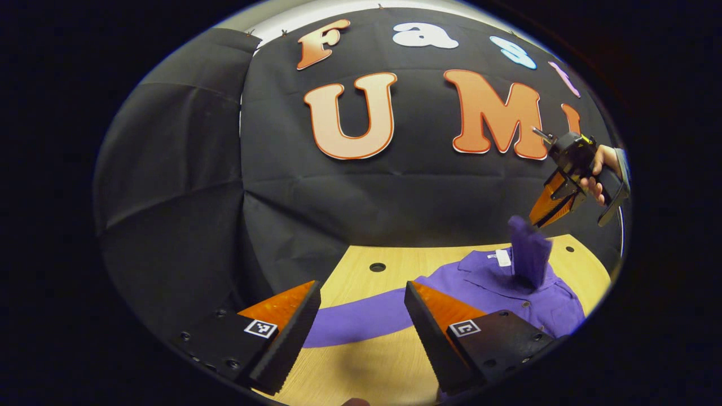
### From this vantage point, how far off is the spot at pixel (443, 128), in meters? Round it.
Estimated at 0.46m.

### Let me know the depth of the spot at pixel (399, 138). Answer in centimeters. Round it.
The spot at pixel (399, 138) sits about 51cm away.

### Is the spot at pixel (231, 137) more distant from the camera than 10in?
yes

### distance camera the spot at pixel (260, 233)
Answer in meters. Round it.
Depth: 0.68m.

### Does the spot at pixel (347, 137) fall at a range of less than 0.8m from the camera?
yes

